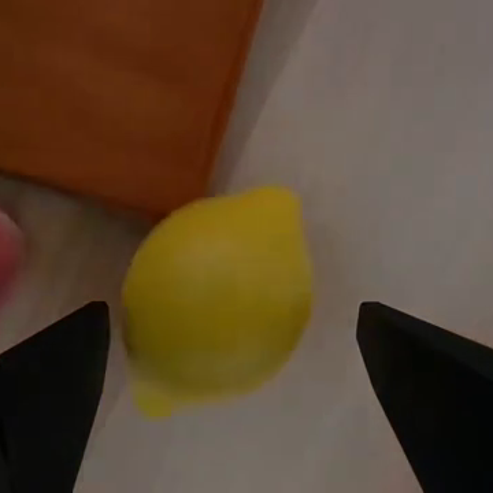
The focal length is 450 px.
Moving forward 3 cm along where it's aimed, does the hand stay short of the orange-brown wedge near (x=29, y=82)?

no

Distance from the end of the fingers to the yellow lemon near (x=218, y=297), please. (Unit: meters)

about 0.027 m

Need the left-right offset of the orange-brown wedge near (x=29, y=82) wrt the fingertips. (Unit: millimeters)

left 50 mm

